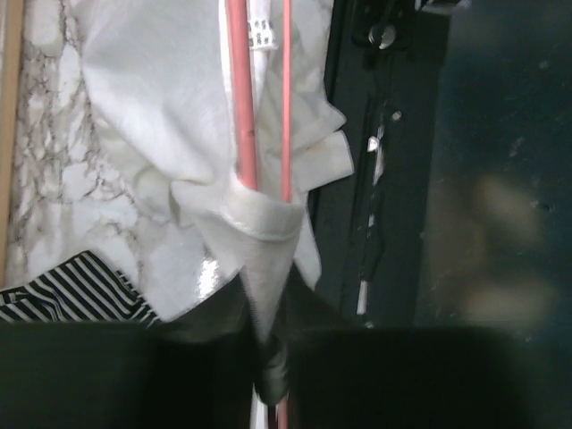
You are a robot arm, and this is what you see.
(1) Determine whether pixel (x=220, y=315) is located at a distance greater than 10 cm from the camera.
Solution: no
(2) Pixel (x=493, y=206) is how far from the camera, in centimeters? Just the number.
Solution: 39.8
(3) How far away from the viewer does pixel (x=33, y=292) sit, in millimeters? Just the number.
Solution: 334
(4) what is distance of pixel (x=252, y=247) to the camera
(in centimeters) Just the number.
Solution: 10.7
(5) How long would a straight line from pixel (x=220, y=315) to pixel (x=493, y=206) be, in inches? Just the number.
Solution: 15.9
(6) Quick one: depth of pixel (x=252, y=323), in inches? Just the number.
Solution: 3.6
